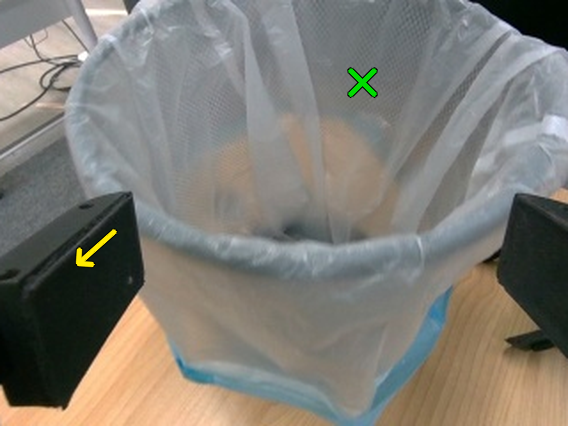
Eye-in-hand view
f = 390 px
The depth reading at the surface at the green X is thirty centimetres.
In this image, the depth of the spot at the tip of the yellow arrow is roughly seven centimetres.
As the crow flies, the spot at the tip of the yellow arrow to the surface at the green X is twenty-seven centimetres.
